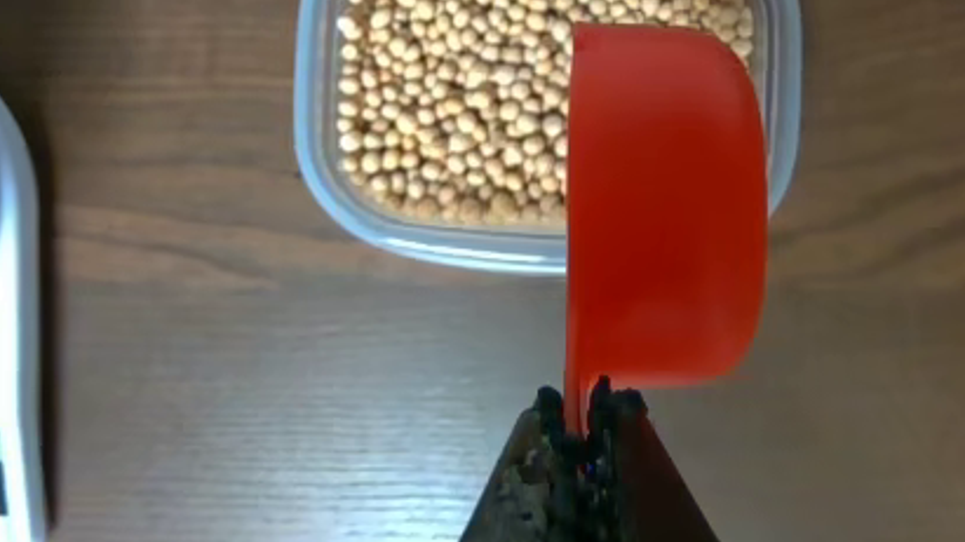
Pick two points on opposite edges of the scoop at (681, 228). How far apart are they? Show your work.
Physical size ≈ 2.5 cm
Edges: (569, 226), (767, 230)
Apparent size = √((767 − 569)² + (230 − 226)²) = 198 px
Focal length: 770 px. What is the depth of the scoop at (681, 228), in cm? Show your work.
Depth = focal length × physical size ÷ apparent size = 770 × 2.5 ÷ 198 = 9.7 cm
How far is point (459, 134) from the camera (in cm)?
25.7
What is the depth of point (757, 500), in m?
0.310
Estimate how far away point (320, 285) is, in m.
0.317
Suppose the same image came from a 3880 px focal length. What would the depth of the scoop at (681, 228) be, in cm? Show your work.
Depth = focal length × physical size ÷ apparent size = 3880 × 2.5 ÷ 198 = 49.0 cm
